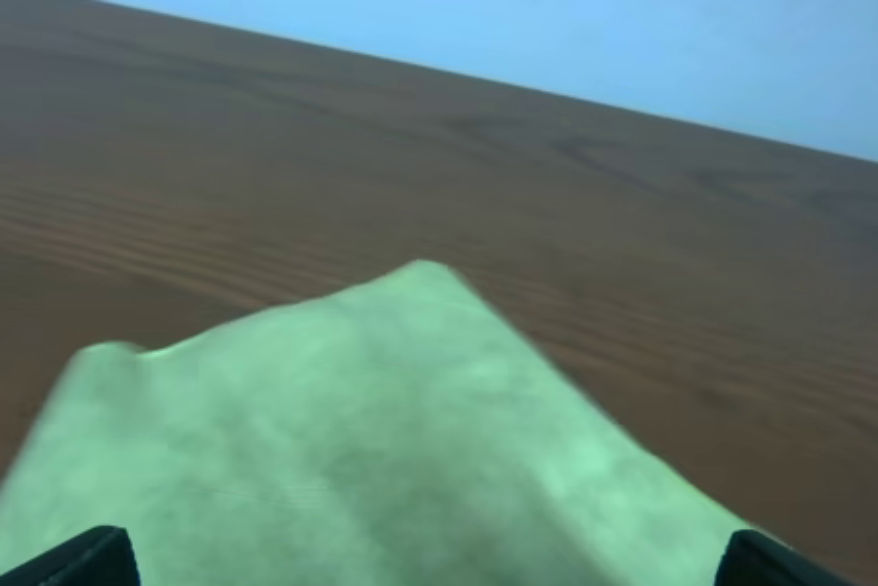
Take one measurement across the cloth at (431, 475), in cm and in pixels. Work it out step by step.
Physical size ~ 27.5 cm
Opposite edges: (11, 473), (681, 477)
Size in the image = sqrt((681 - 11)**2 + (477 - 473)**2) = 670 px
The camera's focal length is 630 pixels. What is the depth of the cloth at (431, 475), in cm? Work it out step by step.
Distance = focal length * physical size / size in the image = 630 * 27.5 / 670 = 25.9 cm
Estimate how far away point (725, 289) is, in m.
0.394
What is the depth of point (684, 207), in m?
0.461
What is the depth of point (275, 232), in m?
0.367
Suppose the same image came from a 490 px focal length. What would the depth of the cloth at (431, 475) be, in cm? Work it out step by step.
Distance = focal length * physical size / size in the image = 490 * 27.5 / 670 = 20.1 cm
